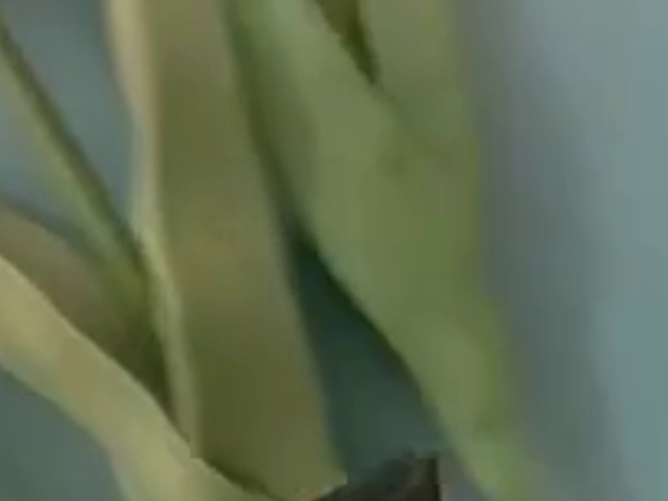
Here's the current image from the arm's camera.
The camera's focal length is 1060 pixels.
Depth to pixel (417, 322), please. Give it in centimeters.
It's roughly 14.9 cm from the lens.
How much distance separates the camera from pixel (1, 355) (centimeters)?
15.1 cm, roughly.
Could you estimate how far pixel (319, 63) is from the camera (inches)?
5.6 in or so.
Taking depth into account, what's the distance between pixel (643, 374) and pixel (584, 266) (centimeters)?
I get 1.9 cm.
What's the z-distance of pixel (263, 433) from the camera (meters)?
About 0.144 m.
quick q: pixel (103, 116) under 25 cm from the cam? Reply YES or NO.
YES.
